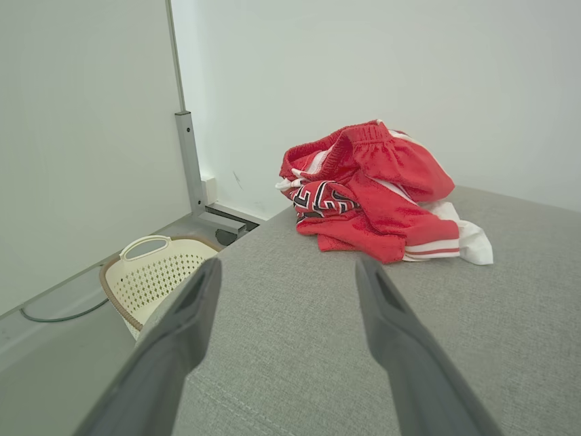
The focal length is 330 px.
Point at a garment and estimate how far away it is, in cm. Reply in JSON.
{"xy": [361, 174], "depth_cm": 35.4}
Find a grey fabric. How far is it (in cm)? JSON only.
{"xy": [575, 330], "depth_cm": 25.3}
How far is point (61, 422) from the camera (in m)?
0.570
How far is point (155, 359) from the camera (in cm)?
7.1
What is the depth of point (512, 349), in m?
0.245
